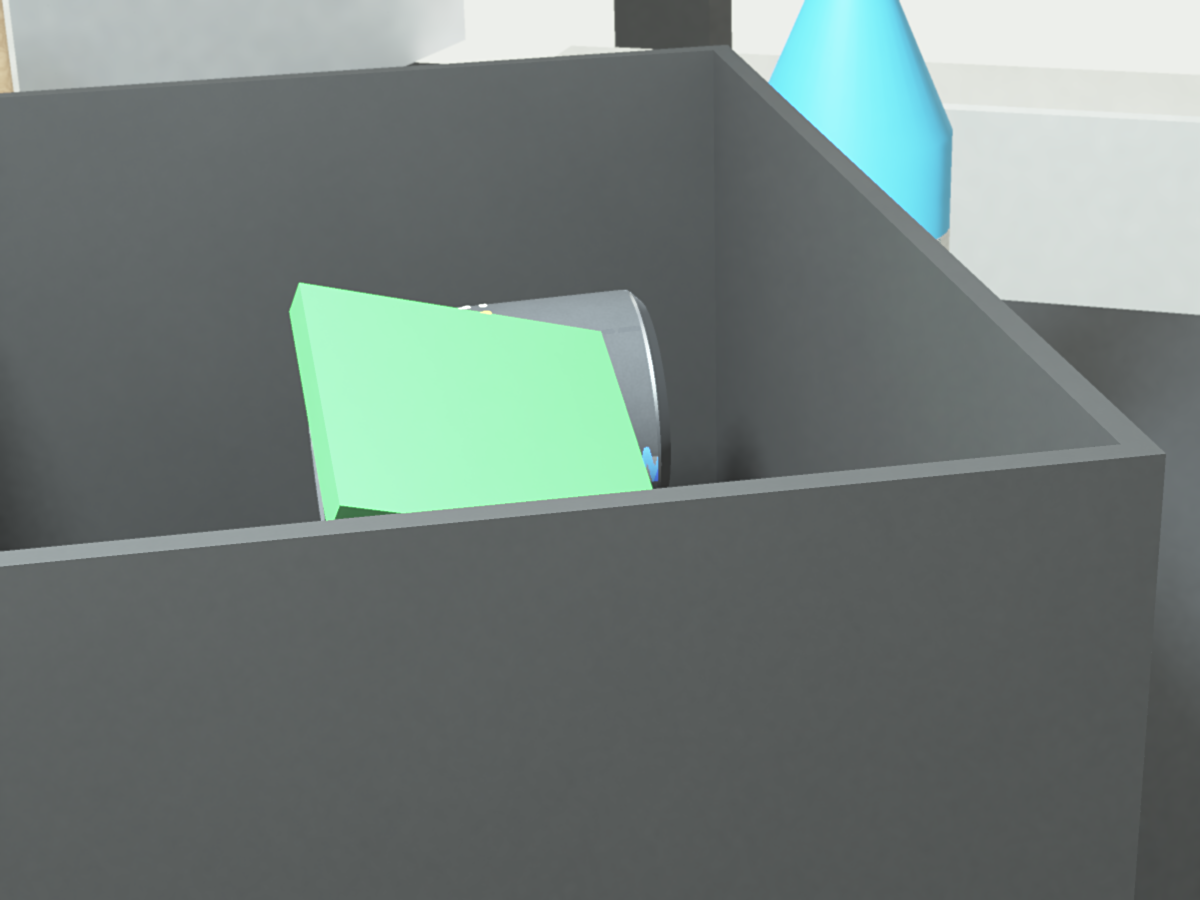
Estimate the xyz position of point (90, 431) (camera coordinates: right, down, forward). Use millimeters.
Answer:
(-187, -7, 849)

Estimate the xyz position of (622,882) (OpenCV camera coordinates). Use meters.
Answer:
(0.005, 0.092, 0.496)

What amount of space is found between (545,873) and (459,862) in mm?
19

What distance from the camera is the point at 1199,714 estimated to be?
0.825m

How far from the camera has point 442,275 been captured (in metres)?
0.851

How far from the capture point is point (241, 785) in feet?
1.545

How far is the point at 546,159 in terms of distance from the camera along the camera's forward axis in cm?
84.2

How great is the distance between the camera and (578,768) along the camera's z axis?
483 mm

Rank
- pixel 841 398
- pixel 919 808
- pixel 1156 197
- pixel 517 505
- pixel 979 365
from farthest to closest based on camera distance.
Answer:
pixel 1156 197
pixel 841 398
pixel 979 365
pixel 919 808
pixel 517 505

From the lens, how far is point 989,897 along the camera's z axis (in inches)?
20.25

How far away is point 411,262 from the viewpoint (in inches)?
33.35

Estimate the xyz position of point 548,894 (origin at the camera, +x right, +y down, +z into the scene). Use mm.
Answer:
(-11, 95, 494)

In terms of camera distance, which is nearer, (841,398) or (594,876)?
(594,876)

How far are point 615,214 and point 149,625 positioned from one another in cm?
42.8

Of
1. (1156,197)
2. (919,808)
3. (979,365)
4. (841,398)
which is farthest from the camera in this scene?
(1156,197)

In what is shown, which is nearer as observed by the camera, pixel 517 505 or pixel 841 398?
pixel 517 505

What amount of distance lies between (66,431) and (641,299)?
21.7cm

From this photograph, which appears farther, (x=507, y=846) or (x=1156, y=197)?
(x=1156, y=197)

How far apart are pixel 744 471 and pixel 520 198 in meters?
0.129

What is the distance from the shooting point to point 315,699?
0.467m

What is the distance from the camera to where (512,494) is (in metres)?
0.586

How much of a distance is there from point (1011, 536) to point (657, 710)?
0.268 ft

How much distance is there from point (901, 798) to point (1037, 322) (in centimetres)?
74.5
